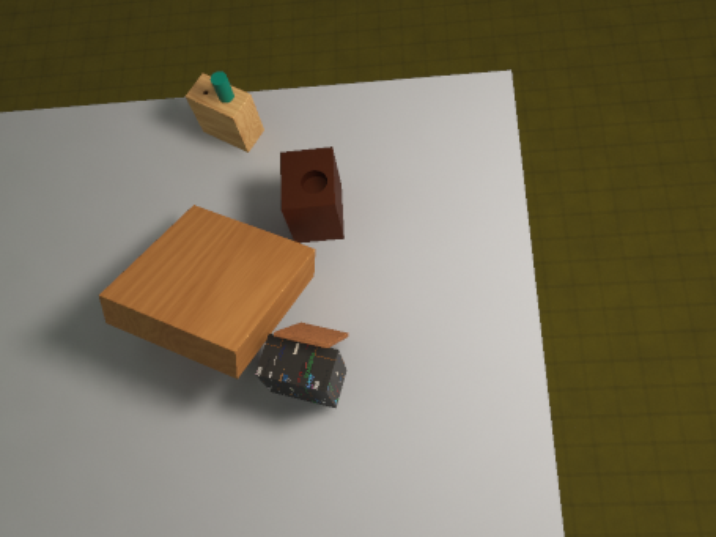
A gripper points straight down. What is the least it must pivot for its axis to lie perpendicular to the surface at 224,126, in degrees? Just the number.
90
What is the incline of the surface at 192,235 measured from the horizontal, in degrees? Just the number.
26
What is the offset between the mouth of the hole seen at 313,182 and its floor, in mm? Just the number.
12
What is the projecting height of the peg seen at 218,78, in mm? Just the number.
30
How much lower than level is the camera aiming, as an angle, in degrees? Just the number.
65
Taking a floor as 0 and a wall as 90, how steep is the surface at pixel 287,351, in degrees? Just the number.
0
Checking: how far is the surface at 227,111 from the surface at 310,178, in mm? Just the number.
128
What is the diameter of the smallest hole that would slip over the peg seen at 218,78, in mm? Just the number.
17
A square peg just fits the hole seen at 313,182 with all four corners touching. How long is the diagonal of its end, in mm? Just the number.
27
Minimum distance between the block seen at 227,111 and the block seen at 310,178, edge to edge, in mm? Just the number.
76
